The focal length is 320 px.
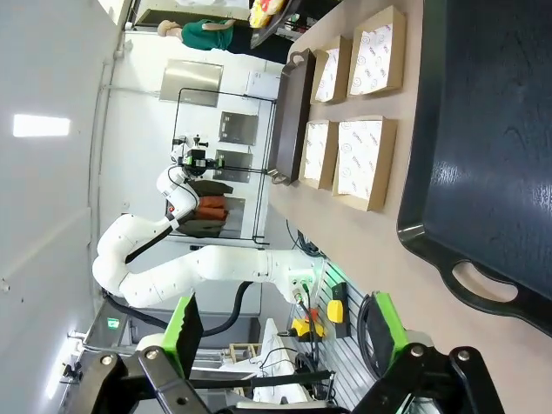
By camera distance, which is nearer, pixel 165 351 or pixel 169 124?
pixel 165 351

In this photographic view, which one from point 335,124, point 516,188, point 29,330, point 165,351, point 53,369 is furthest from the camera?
point 53,369

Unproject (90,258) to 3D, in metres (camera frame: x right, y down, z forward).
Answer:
(-2.632, 0.723, 3.914)

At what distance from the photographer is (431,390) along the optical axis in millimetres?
82

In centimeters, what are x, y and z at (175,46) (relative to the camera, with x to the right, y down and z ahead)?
(-144.1, -231.3, 397.4)

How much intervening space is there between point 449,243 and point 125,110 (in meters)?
4.568

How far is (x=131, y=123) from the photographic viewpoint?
4043 mm

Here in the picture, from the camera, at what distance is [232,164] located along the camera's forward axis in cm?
445.7

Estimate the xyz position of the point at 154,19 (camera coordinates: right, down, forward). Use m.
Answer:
(-1.878, -2.918, 4.037)

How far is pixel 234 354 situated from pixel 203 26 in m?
3.730

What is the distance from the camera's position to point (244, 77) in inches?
167.06

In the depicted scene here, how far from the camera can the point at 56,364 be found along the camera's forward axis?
2541 mm

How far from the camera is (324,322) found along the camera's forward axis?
2.989 feet

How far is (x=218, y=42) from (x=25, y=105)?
1766 millimetres

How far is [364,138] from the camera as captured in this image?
491mm

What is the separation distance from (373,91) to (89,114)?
3.947m

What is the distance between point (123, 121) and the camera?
4009mm

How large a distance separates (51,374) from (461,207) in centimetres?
374.6

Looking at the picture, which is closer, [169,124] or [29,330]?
[29,330]

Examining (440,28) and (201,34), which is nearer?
(440,28)

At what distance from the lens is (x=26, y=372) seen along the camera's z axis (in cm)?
186.6

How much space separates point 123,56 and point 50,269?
3.069 meters

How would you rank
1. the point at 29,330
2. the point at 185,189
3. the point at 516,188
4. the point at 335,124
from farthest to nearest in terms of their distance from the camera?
the point at 29,330 > the point at 185,189 > the point at 335,124 > the point at 516,188
